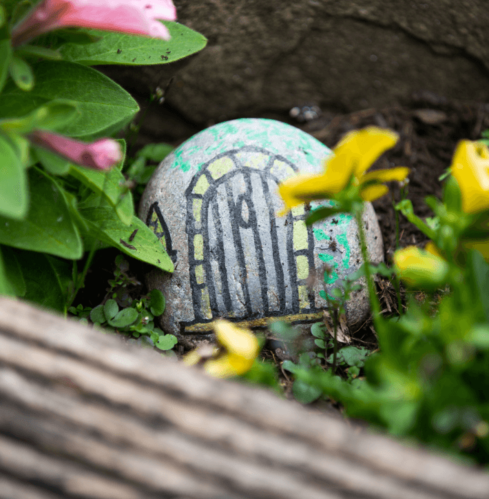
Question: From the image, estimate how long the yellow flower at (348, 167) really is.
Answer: Approximately 4.2 cm.

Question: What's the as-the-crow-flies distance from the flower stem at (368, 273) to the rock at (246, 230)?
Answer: Approximately 9.7 cm.

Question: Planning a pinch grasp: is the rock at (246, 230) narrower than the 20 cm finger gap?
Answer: Yes.

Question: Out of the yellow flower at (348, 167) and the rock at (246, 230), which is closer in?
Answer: The yellow flower.

